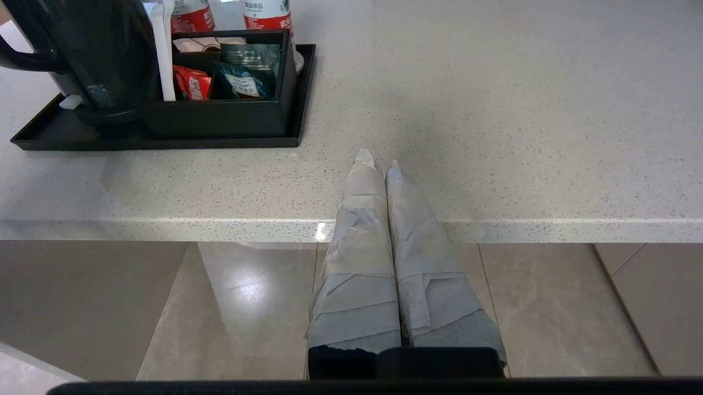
the point at (640, 216) or the point at (623, 128) nearer to camera The point at (640, 216)
How far back from the lens is the point at (63, 162)? About 40.0 centimetres
Distance, the point at (623, 128) to the point at (63, 162)? About 66.2 centimetres
how far past the point at (606, 229) is the point at (391, 79), depth-wise About 14.4 centimetres
Are the camera and the point at (402, 66) separated by more than 39 centimetres? True or false? True
Does the point at (234, 349) sit beyond the 200 centimetres mark from the camera? True or false? False
Q: distance between the point at (606, 229) and the point at (234, 349)? About 111.7 centimetres
